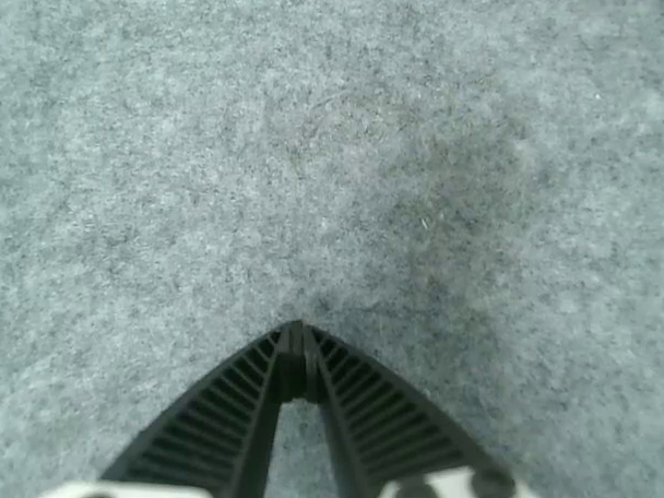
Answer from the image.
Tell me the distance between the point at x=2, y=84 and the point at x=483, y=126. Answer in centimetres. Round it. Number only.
17
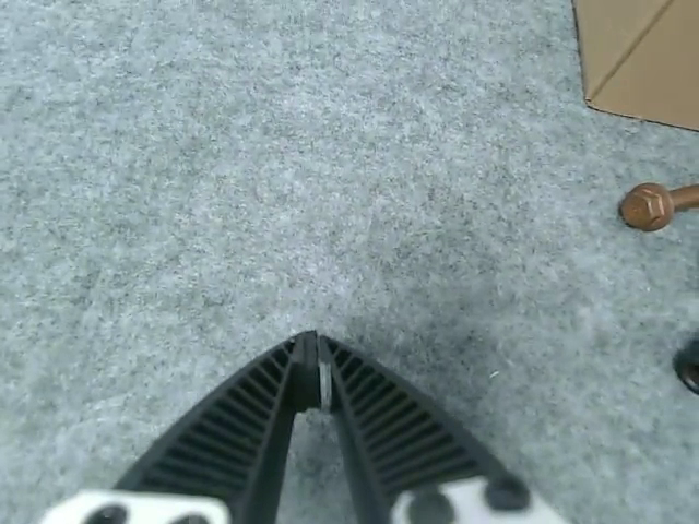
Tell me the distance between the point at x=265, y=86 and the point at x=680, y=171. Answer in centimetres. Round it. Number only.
19
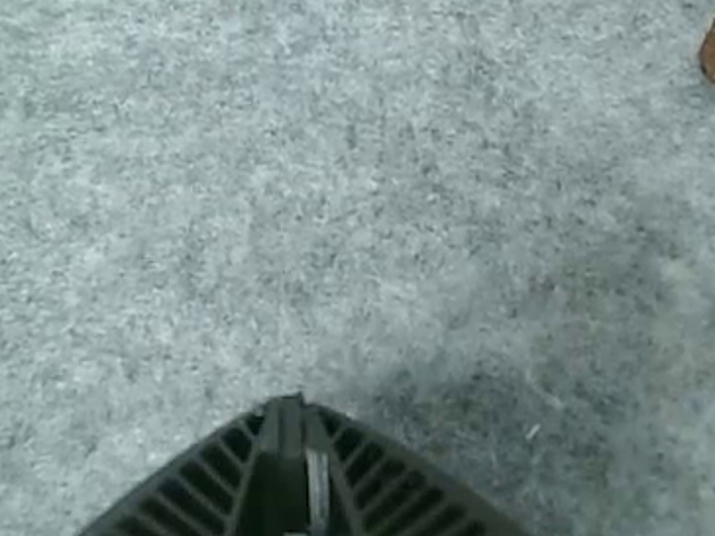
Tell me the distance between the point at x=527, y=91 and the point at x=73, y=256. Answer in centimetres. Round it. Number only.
11
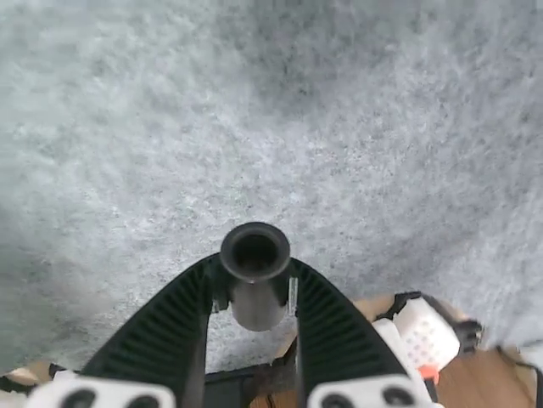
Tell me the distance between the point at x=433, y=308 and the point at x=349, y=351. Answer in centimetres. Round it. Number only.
18
